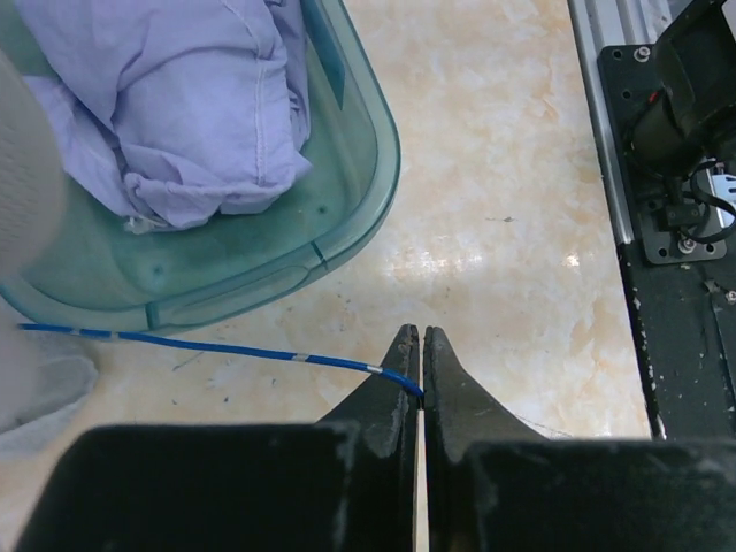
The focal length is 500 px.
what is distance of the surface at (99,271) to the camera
15.0 inches

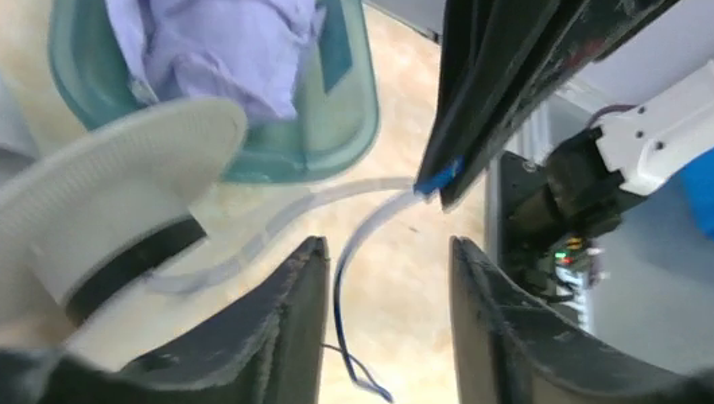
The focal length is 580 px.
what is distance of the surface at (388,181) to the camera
22.9 inches

